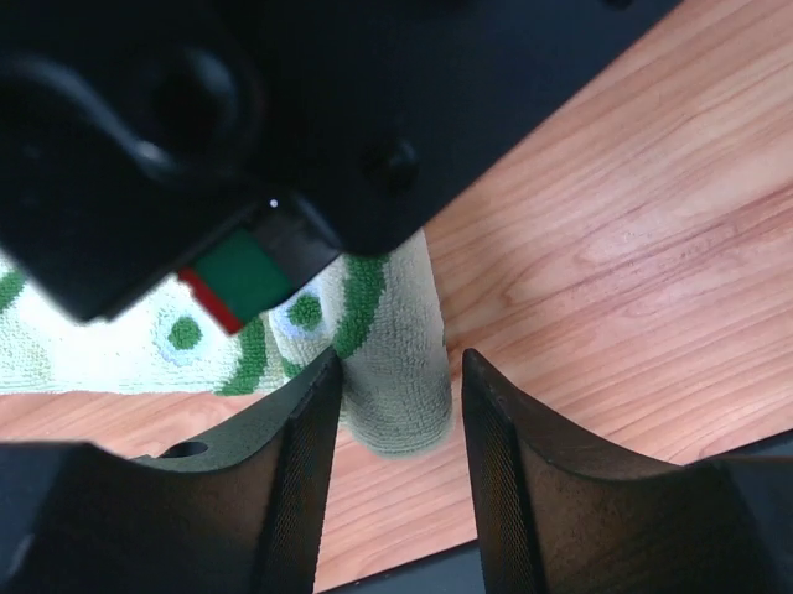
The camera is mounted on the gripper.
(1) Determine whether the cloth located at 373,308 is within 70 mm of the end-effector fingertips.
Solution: yes
